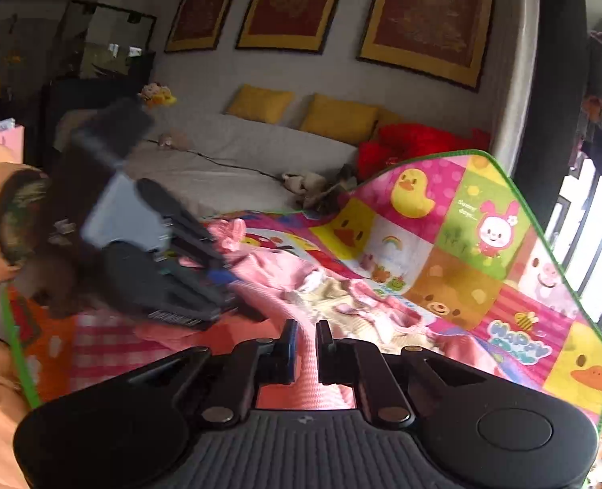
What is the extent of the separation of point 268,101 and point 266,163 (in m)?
0.452

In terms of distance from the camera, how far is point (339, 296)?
1.393 feet

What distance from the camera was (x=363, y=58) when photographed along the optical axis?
1408mm

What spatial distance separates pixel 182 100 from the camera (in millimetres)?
2063

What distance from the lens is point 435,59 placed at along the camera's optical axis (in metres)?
1.236

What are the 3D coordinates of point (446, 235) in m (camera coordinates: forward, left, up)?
(0.631, -0.336, 0.023)

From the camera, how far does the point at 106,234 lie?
0.142 metres

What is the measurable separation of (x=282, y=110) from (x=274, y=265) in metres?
1.493

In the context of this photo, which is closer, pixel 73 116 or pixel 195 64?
pixel 73 116

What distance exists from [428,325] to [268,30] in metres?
2.013

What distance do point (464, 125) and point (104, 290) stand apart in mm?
1579

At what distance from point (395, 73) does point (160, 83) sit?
1.987 metres

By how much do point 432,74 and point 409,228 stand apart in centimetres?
111.7

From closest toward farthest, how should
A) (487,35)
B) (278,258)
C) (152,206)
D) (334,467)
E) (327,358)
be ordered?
(334,467)
(327,358)
(152,206)
(278,258)
(487,35)

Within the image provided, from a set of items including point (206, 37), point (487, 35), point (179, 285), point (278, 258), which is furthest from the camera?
point (206, 37)

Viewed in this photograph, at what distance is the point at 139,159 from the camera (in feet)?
4.400

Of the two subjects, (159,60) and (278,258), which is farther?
(159,60)

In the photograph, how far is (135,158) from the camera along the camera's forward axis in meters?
1.336

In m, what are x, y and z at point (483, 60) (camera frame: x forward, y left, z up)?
(1.111, -0.940, 0.968)

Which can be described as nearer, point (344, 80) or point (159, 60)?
point (344, 80)

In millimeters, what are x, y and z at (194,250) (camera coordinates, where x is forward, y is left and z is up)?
(216, 80, -4)

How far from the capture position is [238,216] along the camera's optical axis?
820 millimetres

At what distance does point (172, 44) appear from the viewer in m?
2.032
